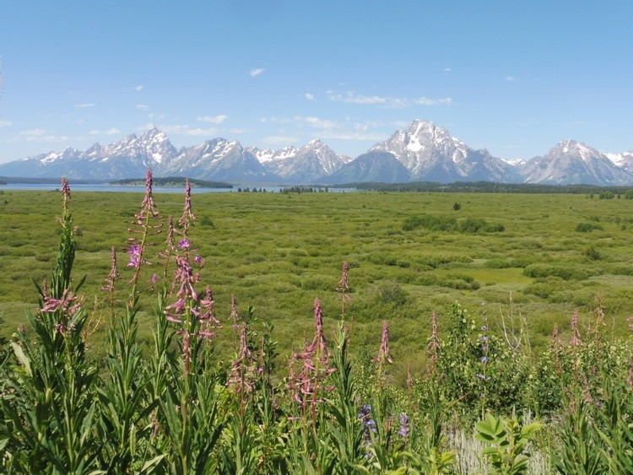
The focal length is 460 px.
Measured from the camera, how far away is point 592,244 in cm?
3591

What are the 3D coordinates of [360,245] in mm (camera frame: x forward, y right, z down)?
(36969, 3597, 617)

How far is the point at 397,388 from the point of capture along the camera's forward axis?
414 inches

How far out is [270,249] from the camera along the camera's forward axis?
34.2 meters

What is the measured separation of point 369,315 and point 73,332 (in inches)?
666

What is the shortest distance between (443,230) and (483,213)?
23.2 metres

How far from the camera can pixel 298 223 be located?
5444cm

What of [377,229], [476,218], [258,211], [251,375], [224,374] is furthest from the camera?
[258,211]

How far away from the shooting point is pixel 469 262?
98.9 feet

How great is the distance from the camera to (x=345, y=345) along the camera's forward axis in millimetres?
2111

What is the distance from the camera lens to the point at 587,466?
235cm

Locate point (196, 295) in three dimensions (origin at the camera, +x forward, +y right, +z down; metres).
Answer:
(1.41, -0.37, 0.18)

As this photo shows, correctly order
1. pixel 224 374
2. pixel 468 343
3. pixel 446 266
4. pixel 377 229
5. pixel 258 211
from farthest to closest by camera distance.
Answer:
pixel 258 211 → pixel 377 229 → pixel 446 266 → pixel 468 343 → pixel 224 374

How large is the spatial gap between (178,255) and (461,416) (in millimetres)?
6107

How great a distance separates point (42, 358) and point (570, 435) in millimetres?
2625

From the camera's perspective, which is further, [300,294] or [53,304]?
[300,294]

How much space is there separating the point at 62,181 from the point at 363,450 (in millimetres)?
1867

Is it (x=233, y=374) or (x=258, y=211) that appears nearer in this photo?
(x=233, y=374)

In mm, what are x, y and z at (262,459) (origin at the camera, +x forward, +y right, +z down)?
(2635, -315, 1284)

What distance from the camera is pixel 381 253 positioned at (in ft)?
104

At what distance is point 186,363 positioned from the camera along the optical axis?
1.26 m

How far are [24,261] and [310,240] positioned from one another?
20.8 meters

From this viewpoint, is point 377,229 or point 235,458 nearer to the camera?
point 235,458
